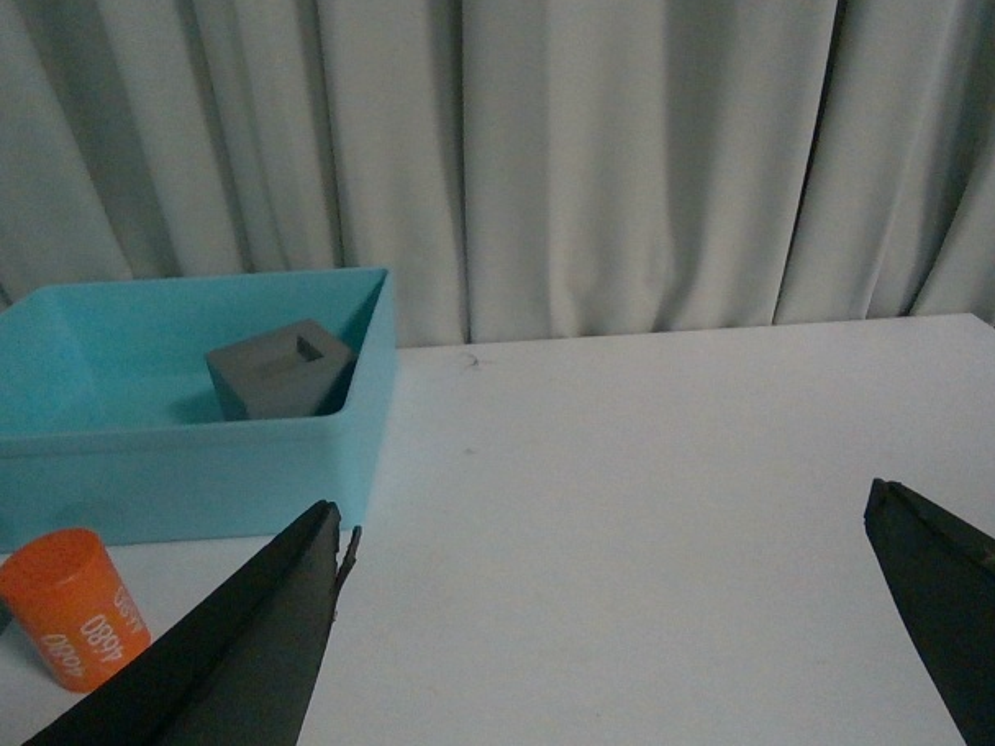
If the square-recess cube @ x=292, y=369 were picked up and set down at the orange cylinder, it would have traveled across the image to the left.
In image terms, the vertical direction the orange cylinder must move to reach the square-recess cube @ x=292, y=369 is up.
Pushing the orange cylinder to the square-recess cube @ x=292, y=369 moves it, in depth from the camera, farther
